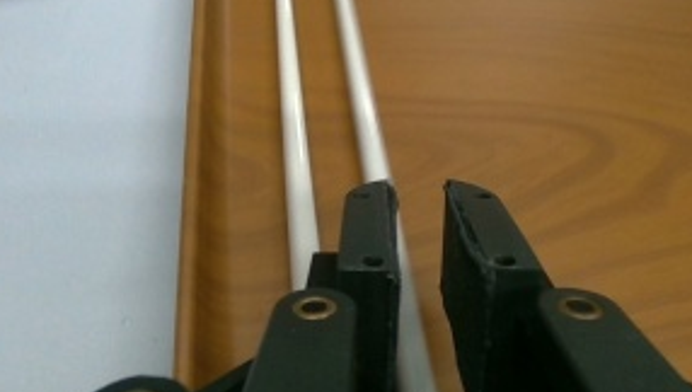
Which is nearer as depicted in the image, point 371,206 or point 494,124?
point 371,206

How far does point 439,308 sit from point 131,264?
6.6cm

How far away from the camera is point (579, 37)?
0.191 meters

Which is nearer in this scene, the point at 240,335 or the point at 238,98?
the point at 240,335

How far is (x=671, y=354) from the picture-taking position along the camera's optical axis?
0.120 meters

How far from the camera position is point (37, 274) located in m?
0.111

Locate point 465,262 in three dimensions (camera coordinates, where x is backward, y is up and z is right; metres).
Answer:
(-0.081, -0.010, 0.019)

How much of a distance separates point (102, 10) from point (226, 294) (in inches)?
4.13

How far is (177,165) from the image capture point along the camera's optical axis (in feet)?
0.436

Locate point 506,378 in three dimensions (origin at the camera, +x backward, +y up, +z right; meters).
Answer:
(-0.075, -0.026, 0.023)

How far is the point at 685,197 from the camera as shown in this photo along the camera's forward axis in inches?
5.93

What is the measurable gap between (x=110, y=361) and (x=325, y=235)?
0.169ft

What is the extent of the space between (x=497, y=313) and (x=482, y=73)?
11.4cm

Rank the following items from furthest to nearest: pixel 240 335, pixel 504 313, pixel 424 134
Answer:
pixel 424 134, pixel 240 335, pixel 504 313

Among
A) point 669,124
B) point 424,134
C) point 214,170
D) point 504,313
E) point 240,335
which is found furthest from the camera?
point 669,124

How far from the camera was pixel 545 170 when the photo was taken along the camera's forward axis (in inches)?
5.83

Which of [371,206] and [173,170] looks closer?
[371,206]

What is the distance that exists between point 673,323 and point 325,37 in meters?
0.126

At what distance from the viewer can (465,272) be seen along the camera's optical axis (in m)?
0.081

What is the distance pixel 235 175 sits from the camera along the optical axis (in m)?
0.130

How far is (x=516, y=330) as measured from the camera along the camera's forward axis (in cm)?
7.4

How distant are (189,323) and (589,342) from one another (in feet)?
0.228

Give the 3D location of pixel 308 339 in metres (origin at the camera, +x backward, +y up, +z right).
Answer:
(-0.063, -0.017, -0.004)
